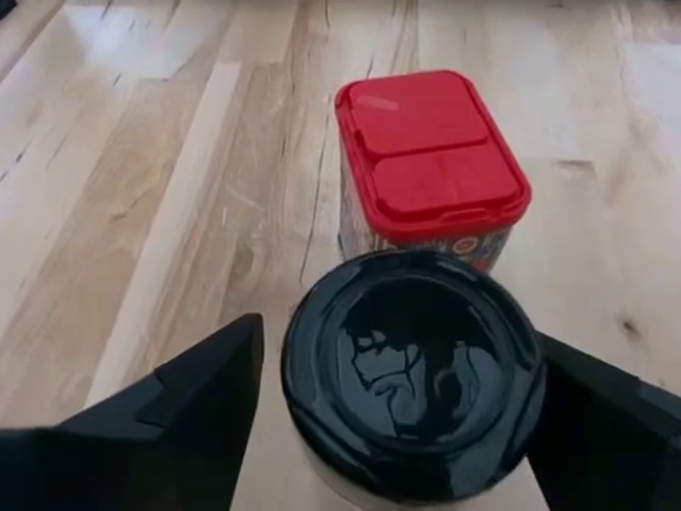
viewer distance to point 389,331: 8 centimeters.
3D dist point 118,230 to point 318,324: 18 centimeters.
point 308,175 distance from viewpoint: 24 centimeters.
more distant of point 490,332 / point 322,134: Point 322,134.
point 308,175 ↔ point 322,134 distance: 3 centimeters.
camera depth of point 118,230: 22 centimeters.
